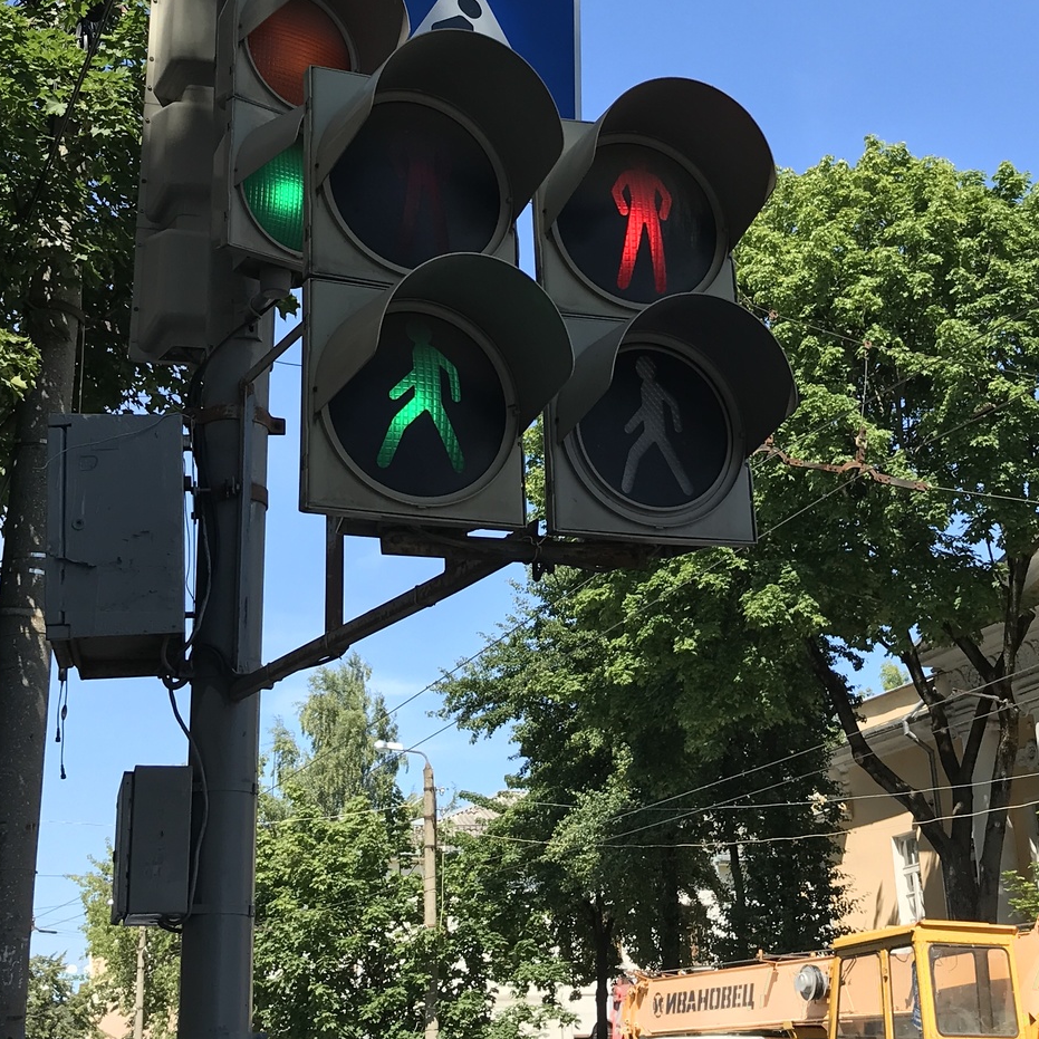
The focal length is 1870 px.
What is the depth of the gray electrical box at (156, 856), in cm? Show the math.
Opposite edges: (157, 766), (150, 926)
True size ≈ 36.9 cm
Size in the image = √((157 - 150)² + (926 - 766)²) = 160 px
Distance = focal length · true size / size in the image = 1870 · 36.9 / 160 = 431.3 cm
